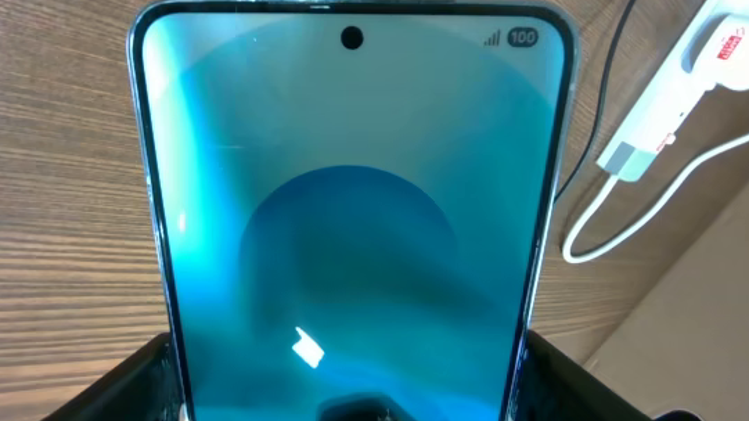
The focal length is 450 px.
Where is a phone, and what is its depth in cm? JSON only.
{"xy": [350, 119], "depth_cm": 7.5}
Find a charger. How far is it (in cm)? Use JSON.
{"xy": [738, 53], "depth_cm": 32.7}
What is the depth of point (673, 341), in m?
0.706
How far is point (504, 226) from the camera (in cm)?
8.1
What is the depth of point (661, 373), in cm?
71.6
